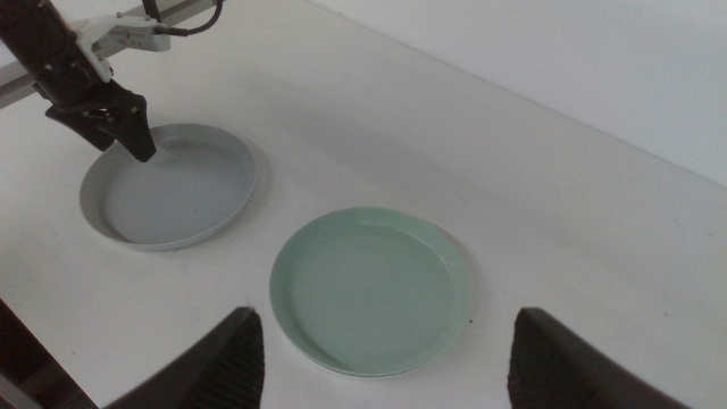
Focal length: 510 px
Question: How far back from the lens is the grey bowl at (176, 186)?
Answer: Approx. 57.6 cm

Question: Does the green bowl at (369, 289) have a width larger than 30 cm? Write 1 for yes and 0 for no.
Answer: 0

